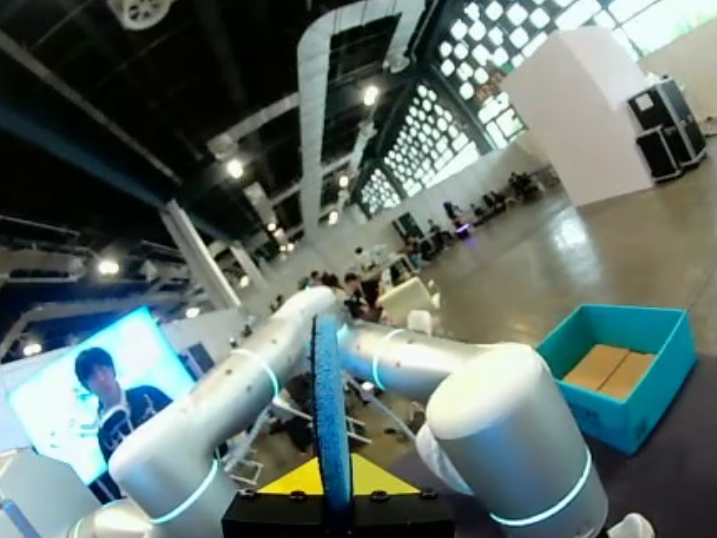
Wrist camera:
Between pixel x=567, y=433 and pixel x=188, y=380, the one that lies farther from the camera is pixel x=188, y=380.
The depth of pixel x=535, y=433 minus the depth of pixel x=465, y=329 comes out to -3.67 meters.
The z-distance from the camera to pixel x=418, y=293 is 3.00 meters.
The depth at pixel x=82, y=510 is 0.33 meters.
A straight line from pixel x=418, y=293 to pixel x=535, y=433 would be 2.85 meters long.
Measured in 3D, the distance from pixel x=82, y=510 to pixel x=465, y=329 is 3.92 meters.
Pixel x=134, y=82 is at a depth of 3.63 meters.
